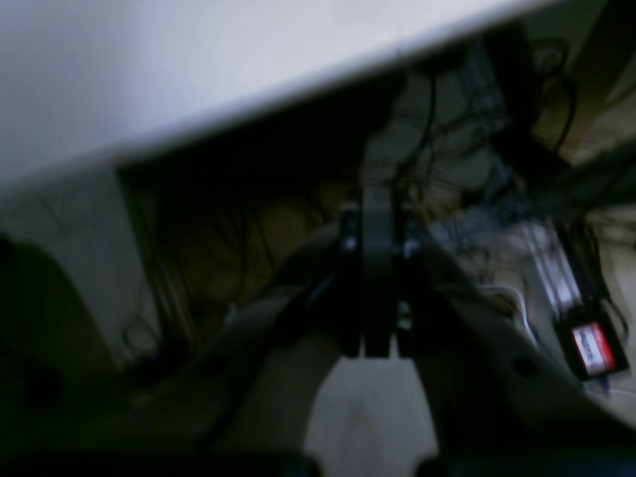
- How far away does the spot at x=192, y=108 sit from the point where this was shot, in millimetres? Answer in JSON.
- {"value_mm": 174}
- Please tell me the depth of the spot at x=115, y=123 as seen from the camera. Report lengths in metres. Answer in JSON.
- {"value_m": 0.185}
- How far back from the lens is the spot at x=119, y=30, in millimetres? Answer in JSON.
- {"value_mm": 178}
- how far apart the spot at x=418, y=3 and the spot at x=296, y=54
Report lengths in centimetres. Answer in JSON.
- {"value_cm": 5.1}
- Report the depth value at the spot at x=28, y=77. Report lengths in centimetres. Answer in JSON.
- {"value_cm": 19.2}
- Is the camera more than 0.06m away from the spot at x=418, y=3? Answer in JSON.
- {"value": true}
